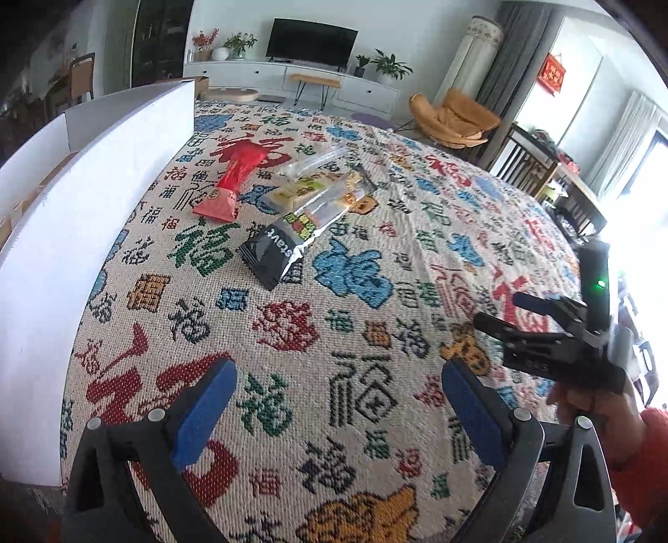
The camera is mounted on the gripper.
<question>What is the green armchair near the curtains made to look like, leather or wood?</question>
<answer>The armchair is tan, and looks like leather.</answer>
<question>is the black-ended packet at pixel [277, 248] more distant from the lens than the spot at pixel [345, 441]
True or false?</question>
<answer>True.</answer>
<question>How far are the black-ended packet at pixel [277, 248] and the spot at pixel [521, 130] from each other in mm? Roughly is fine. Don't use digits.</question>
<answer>Two thousand six hundred nine millimetres.</answer>
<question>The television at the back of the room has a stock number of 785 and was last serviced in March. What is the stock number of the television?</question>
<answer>The television's stock number is 785.</answer>
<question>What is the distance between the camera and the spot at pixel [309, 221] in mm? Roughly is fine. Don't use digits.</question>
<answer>Two hundred thirty-three millimetres.</answer>
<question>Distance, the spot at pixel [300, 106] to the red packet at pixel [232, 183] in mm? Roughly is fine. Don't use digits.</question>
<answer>Two thousand four hundred eighteen millimetres.</answer>
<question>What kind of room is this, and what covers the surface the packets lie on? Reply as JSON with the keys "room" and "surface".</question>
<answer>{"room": "living room", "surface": "patterned woven cloth"}</answer>
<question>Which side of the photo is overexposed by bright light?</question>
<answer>The right side.</answer>
